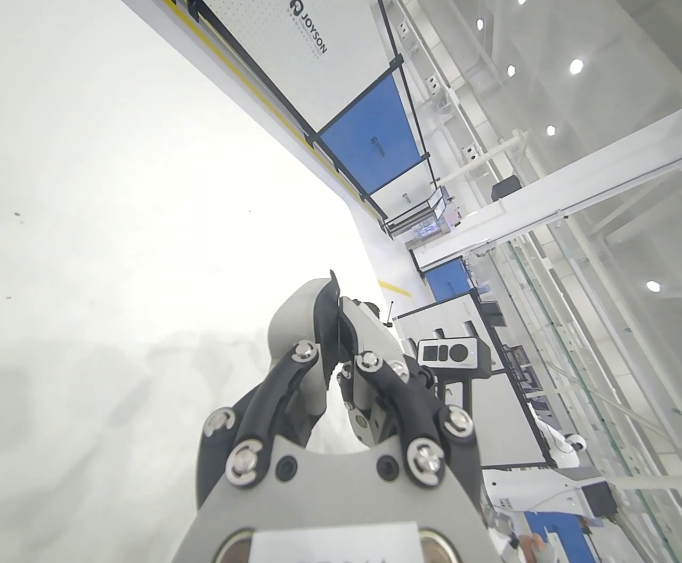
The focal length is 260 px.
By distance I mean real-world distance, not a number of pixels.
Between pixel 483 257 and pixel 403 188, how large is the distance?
86.57 inches

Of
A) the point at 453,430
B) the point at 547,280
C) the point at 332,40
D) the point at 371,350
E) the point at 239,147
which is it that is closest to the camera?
the point at 453,430

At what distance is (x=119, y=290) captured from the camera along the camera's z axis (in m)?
0.160

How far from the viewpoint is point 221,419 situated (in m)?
0.074

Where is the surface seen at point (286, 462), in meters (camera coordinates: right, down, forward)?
(-0.014, 0.044, 0.064)

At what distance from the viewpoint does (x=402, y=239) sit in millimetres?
4386

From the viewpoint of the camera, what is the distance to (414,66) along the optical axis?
4092mm

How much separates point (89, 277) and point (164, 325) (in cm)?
5.2

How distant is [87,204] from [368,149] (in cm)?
299.9

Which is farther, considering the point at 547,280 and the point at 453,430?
the point at 547,280

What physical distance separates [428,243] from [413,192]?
0.970 m

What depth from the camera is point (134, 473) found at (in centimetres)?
13.2

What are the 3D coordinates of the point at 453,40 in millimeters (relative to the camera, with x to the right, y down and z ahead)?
(2011, -4498, 4108)

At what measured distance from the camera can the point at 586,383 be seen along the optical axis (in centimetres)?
409.6

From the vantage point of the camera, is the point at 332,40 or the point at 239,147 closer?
the point at 239,147

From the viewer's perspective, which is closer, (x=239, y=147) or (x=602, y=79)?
(x=239, y=147)

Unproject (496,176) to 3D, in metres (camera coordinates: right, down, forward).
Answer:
(2.753, -2.104, 4.141)

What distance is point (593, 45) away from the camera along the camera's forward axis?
2.632 metres

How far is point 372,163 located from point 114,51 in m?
3.043

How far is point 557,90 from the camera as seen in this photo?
10.656ft

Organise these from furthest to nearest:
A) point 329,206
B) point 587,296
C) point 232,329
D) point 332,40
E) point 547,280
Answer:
point 547,280 → point 587,296 → point 332,40 → point 329,206 → point 232,329

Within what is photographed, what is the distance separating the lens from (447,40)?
13.537ft

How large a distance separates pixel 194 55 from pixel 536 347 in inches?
230.35
